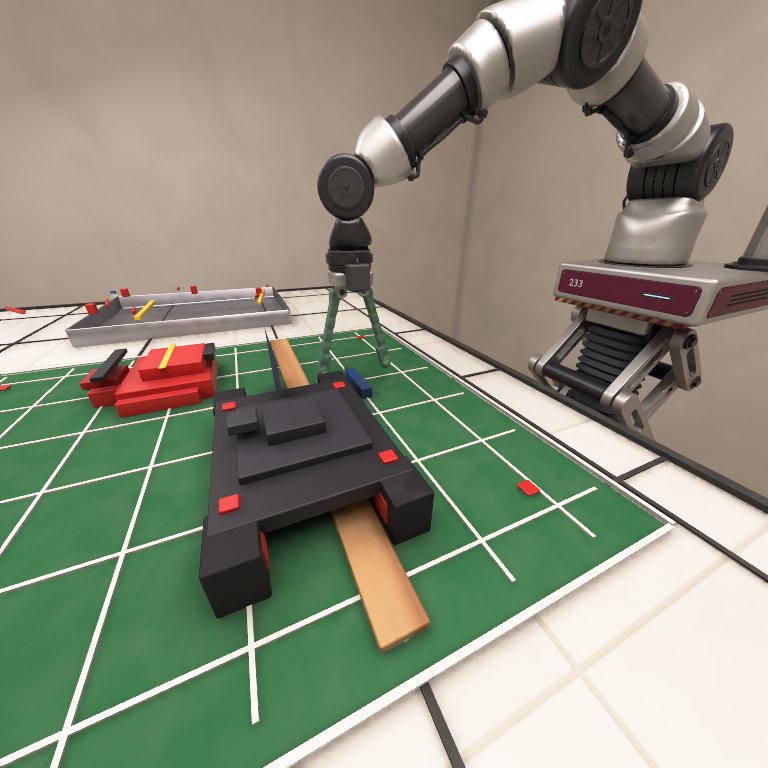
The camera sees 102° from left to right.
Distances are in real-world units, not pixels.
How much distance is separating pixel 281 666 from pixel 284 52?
2.465 m

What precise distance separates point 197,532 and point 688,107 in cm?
87.4

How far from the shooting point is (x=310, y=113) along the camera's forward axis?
179.0 centimetres

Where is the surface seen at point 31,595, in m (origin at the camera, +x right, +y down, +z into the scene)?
(-0.279, 0.168, 0.244)

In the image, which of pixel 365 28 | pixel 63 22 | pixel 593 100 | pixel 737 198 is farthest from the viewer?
pixel 365 28

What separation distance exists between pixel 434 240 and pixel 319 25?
1335mm

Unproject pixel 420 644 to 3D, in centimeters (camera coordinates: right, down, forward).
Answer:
(2.6, 18.3, 21.7)

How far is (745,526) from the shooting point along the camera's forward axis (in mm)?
309

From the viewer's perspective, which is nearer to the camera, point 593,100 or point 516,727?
point 516,727

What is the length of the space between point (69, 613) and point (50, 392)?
1.594 feet

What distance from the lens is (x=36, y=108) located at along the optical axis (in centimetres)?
138.9

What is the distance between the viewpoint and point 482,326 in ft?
8.367

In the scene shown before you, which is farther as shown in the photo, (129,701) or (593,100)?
(593,100)

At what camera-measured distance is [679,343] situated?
2.132 ft

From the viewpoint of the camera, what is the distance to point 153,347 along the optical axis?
2.466 ft

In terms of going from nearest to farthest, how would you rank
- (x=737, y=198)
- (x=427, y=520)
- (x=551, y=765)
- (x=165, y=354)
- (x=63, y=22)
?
(x=551, y=765) → (x=427, y=520) → (x=165, y=354) → (x=737, y=198) → (x=63, y=22)

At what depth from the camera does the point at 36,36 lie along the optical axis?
1.311 meters

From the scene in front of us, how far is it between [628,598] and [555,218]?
6.899 ft

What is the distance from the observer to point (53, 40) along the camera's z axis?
52.44 inches

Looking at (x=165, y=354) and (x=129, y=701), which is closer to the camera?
(x=129, y=701)

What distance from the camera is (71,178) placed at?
4.984 feet

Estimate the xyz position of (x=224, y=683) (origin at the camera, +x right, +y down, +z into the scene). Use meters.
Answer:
(-0.102, 0.192, 0.198)

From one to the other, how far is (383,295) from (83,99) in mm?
1832
